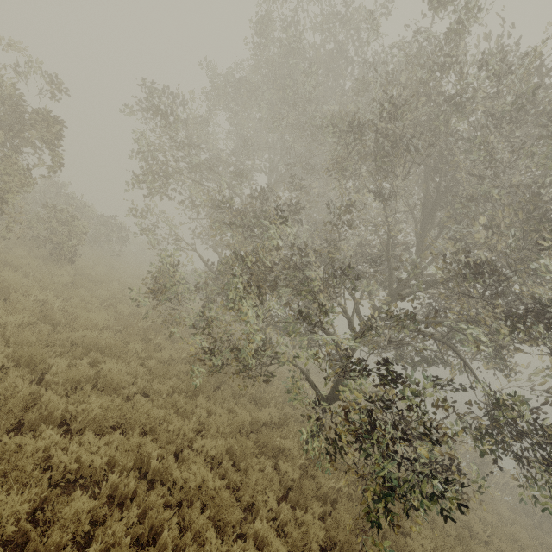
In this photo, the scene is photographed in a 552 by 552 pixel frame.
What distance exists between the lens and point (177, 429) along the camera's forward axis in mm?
6008

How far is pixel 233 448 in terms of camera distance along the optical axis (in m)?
6.64

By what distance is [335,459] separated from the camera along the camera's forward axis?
5672 mm

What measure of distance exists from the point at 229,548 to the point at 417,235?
29.1 feet

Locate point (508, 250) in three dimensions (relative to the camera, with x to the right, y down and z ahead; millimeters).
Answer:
(4704, -515, 5586)

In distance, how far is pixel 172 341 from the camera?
11.5m

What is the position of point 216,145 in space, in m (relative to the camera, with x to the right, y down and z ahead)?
(-2.96, -6.45, 13.62)

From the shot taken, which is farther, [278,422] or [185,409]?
[278,422]

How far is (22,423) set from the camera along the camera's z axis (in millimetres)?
4777

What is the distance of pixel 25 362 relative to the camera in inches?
220

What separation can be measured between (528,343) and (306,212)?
10.5m

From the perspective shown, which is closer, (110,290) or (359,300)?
(359,300)

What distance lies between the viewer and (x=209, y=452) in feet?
19.5

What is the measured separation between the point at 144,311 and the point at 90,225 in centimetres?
1001

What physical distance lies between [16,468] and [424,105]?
33.8 ft

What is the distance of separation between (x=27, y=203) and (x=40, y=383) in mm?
12378

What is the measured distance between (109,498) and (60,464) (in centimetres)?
96

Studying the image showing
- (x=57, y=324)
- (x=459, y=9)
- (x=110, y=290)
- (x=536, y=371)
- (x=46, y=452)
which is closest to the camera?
(x=46, y=452)

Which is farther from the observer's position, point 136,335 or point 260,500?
point 136,335

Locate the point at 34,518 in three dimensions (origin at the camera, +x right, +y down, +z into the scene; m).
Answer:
(-3.18, 3.19, 3.63)

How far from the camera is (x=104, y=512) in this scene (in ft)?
13.0

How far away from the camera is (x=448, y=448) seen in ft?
19.4

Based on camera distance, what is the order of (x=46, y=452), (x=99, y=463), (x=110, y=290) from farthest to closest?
(x=110, y=290) > (x=99, y=463) > (x=46, y=452)
